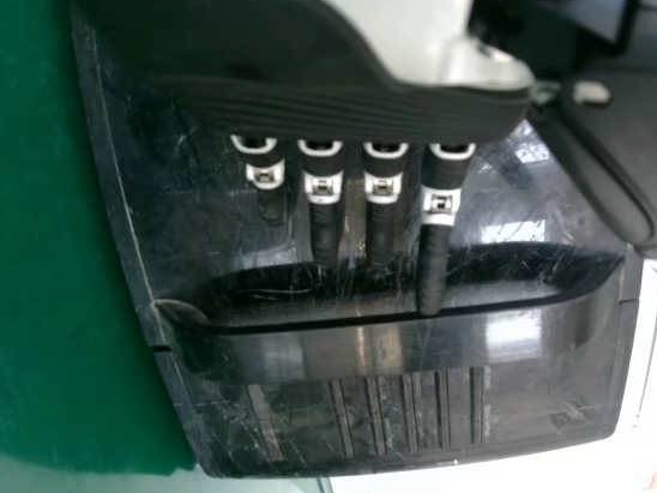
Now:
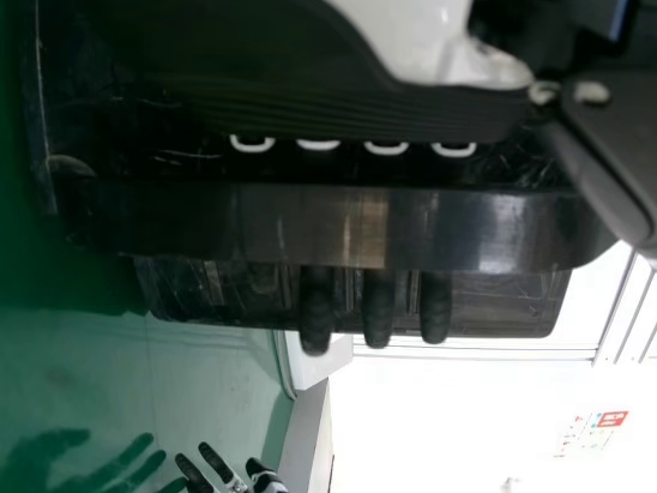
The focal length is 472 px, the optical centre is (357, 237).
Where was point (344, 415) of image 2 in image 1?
out of view
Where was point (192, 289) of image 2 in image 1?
[247, 448]
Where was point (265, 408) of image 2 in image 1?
out of view
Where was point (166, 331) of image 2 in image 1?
[216, 485]
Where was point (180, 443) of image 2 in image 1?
out of view
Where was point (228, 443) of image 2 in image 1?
out of view
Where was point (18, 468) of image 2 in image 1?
out of view
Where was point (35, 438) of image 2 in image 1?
out of view
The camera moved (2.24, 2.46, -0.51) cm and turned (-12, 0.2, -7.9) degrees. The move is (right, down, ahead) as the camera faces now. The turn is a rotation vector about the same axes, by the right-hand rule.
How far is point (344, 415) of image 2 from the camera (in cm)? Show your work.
In image 1: out of view, so can't triangulate
Depth: about 98.5 cm
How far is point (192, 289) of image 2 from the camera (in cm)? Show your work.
In image 1: (247, 448)
Lens distortion: too large to triangulate
Depth: about 26.4 cm
